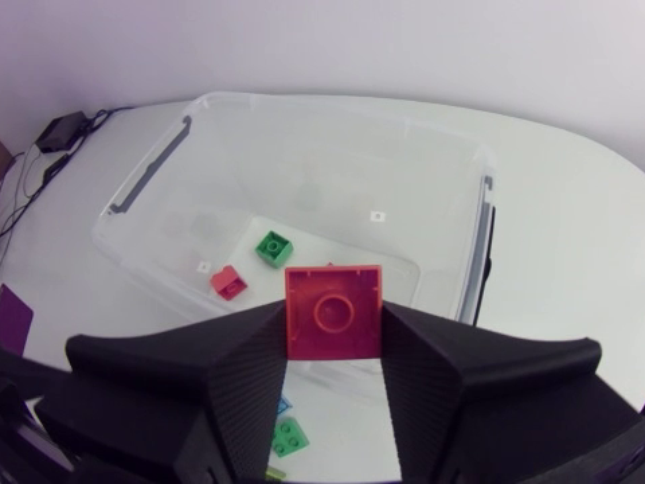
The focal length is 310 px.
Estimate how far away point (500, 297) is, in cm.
31.0
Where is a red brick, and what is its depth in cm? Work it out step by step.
Pixel: (332, 303)
Edges: (333, 266), (333, 359)
Apparent span = 359 - 266 = 93 px
True span ≈ 3.2 cm
Depth = focal length · true span / apparent span = 310 · 3.2 / 93 = 10.7 cm
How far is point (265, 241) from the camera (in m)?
0.353
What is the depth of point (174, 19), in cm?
43.4
